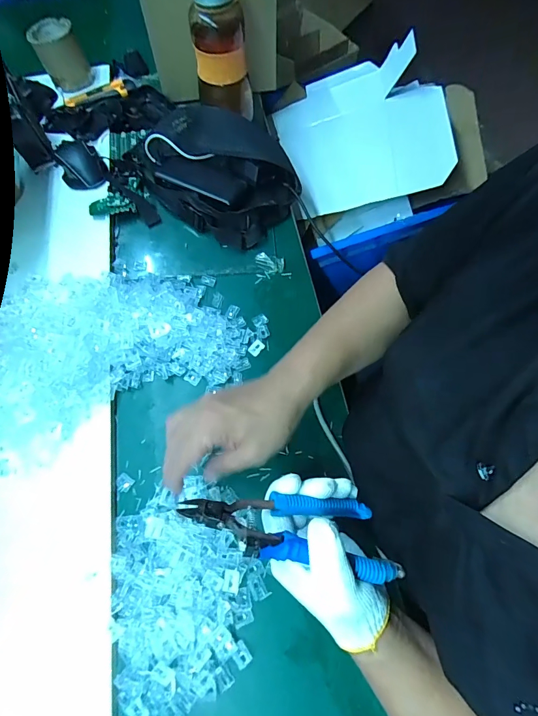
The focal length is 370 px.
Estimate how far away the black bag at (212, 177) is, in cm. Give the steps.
Opposite edges: (159, 122), (280, 223)
Physical size across the line of sight ≈ 26.6 cm
Size in pixels = √((280 - 159)² + (223 - 122)²) = 158 px
Distance from the camera = focal length · physical size / size in pixels = 370 · 26.6 / 158 = 62.3 cm
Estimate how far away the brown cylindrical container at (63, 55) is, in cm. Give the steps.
Opposite edges: (42, 19), (75, 92)
Physical size across the line of sight ≈ 15.4 cm
Size in pixels = √((75 - 42)² + (92 - 19)²) = 80 px
Distance from the camera = focal length · physical size / size in pixels = 370 · 15.4 / 80 = 71.2 cm
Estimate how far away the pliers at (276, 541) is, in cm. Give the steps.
Opposite edges: (183, 516), (390, 561)
Physical size across the line of sight ≈ 18.6 cm
Size in pixels = √((390 - 183)² + (561 - 516)²) = 212 px
Distance from the camera = focal length · physical size / size in pixels = 370 · 18.6 / 212 = 32.5 cm
